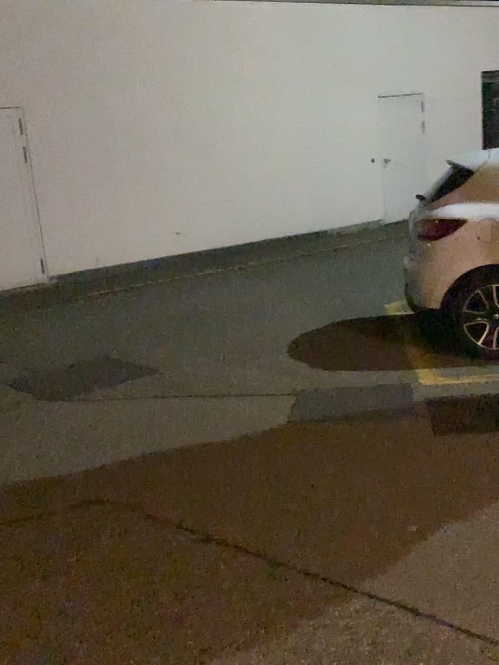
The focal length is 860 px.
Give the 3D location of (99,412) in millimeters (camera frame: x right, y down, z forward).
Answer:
(-862, 460, 5009)

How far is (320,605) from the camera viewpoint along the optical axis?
278 centimetres

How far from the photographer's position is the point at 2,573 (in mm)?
3261

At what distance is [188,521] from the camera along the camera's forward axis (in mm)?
3527

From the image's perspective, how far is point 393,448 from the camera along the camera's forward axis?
4048 mm

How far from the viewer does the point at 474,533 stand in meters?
3.13

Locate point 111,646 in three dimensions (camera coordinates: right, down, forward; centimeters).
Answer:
(-42, 97, 270)

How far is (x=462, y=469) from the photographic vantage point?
3.73 metres

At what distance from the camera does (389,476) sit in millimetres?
3730

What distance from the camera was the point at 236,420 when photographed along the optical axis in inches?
183

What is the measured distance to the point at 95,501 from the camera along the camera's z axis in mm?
3847
